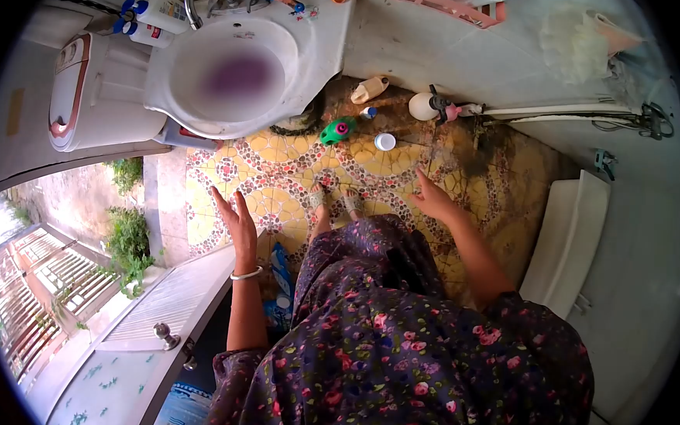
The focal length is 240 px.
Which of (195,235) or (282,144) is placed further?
(195,235)

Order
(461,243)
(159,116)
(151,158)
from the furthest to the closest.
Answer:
1. (151,158)
2. (159,116)
3. (461,243)

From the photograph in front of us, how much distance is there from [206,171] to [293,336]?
4.306 feet

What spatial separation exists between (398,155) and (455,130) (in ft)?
1.39

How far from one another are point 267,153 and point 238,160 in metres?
0.18

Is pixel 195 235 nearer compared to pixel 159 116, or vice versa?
pixel 159 116

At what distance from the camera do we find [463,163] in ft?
4.48

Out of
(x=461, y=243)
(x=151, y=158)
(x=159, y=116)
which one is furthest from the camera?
(x=151, y=158)

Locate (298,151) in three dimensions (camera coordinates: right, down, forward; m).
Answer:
(-0.230, -0.342, 1.290)

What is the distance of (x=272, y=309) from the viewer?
150.2 centimetres

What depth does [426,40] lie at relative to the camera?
603mm

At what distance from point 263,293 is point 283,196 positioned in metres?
0.69

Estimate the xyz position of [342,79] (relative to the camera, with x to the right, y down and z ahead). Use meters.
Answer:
(0.016, -0.718, 1.151)

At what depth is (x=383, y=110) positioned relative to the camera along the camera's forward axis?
4.085 ft

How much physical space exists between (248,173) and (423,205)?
109.0 centimetres

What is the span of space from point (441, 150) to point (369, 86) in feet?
2.05

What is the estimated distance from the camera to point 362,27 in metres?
0.60

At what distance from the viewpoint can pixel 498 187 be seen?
142.4 centimetres

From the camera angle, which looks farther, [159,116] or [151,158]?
[151,158]

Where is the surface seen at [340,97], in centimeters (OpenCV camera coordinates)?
(0.5, -63.9, 121.6)

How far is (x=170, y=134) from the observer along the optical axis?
74.8cm

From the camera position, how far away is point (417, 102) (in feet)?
3.68

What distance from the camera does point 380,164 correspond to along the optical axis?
132.5cm
